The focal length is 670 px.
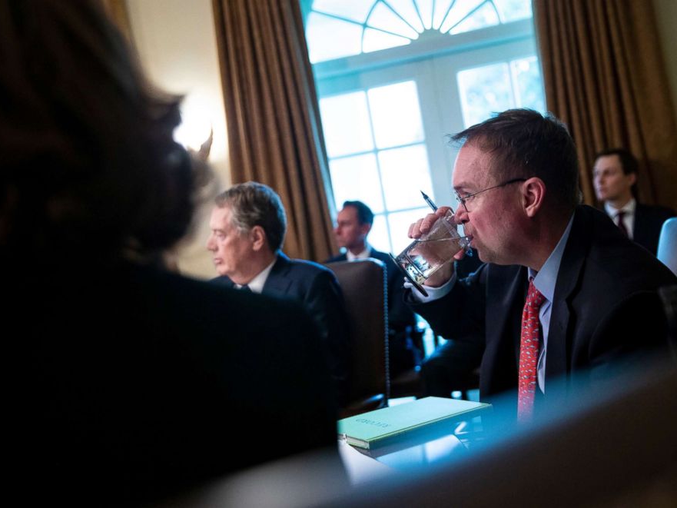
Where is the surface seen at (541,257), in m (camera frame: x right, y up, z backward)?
(0.49, -0.01, -1.62)

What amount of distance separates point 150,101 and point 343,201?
15.2ft

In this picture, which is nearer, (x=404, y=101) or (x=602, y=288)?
(x=602, y=288)

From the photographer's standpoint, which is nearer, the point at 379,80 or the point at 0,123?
the point at 0,123

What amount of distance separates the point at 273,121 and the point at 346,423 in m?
3.82

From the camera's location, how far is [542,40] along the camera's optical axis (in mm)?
4694

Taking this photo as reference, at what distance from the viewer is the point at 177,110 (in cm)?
65

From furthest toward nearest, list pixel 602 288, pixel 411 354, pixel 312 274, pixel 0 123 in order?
pixel 411 354, pixel 312 274, pixel 602 288, pixel 0 123

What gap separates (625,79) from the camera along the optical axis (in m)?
4.61

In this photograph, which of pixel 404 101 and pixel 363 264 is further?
pixel 404 101

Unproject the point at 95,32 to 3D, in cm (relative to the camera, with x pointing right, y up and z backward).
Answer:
(-21, 19, -56)

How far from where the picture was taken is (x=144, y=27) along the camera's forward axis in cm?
514

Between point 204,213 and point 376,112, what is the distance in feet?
15.2

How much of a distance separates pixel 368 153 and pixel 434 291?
11.3 feet

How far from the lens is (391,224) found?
17.3 feet

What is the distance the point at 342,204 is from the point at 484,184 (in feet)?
11.5

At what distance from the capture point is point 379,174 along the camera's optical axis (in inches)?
207

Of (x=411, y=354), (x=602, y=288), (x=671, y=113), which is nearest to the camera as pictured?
(x=602, y=288)

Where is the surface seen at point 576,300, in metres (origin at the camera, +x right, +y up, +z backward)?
(0.50, -0.10, -1.41)

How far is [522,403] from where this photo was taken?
1.51 meters

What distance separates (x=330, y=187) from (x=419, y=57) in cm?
122

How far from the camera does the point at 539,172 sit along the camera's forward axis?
5.44ft

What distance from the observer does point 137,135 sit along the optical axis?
23.3 inches
